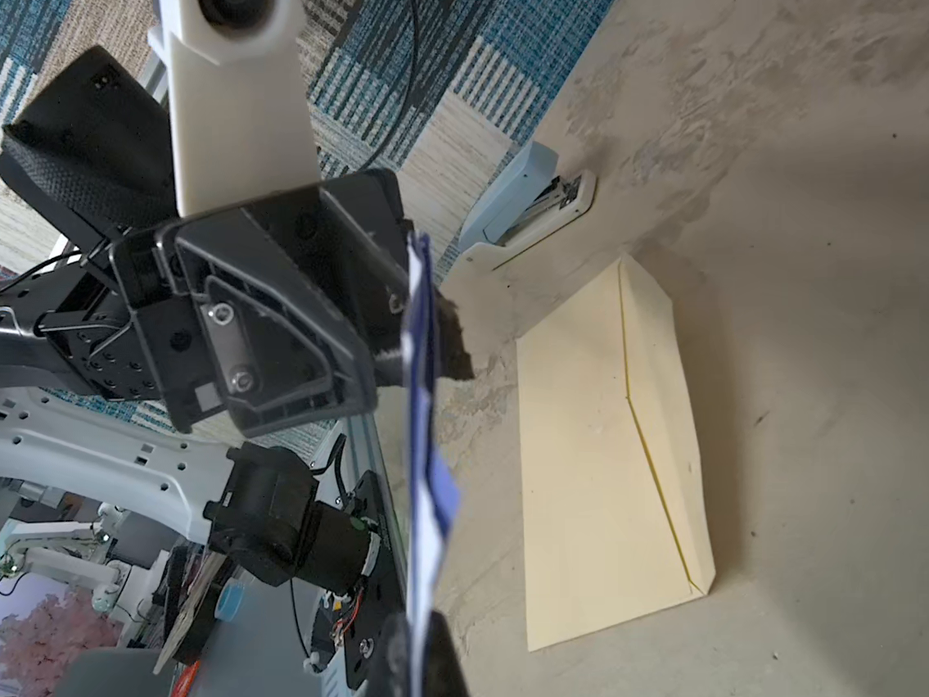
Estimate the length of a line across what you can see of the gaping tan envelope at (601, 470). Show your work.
Physical size ≈ 21.8 cm
Edge pixels: (577, 293), (623, 621)
Size in the image = √((623 - 577)² + (621 - 293)²) = 331 px
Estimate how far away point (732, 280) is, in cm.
30.5
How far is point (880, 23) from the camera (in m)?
0.298
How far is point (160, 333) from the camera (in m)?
0.188
